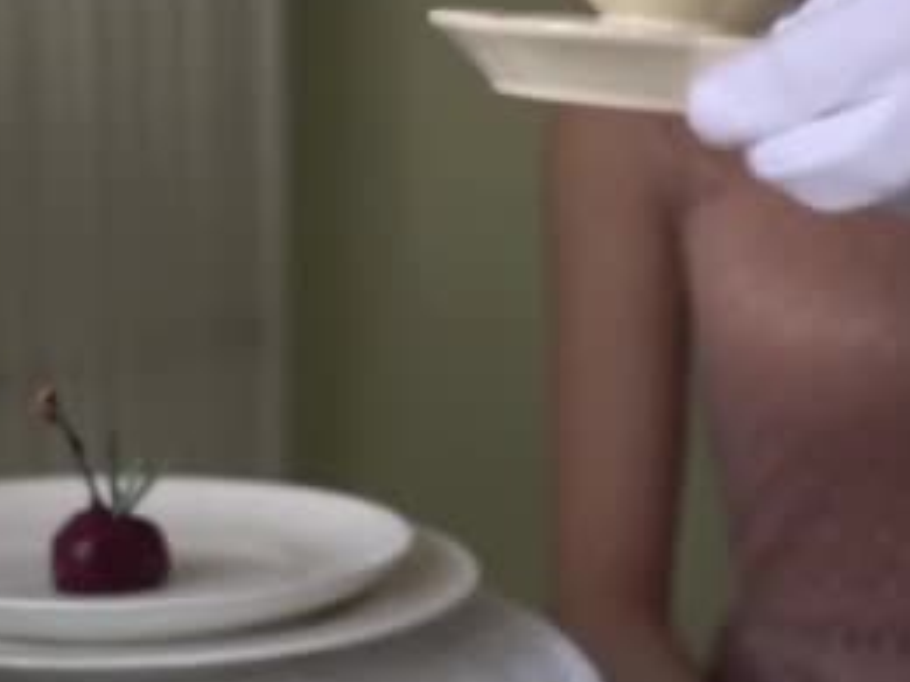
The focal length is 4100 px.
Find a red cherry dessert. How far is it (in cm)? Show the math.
Location: (106, 522)
Endpoints: (54, 389), (127, 592)
Apparent size = √((127 − 54)² + (592 − 389)²) = 216 px
Real size ≈ 8.4 cm
Distance from the camera = focal length × real size / apparent size = 4100 × 8.4 / 216 = 159.4 cm
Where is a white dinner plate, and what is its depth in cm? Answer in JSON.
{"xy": [260, 645], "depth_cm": 152.6}
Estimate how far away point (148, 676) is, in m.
1.522
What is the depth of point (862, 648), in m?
1.974
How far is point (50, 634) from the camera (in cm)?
153.0
